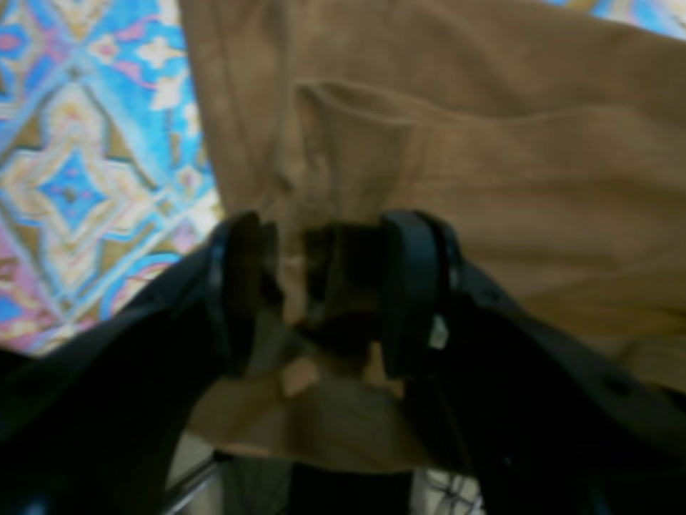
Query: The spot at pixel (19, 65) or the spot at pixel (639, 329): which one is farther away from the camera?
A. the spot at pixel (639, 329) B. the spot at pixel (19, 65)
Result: B
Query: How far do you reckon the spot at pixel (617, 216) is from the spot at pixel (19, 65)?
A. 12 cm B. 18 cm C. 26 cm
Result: C
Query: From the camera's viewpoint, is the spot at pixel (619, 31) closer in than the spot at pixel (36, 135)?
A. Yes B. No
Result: A
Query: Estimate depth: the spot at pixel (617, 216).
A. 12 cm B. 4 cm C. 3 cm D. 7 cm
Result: A
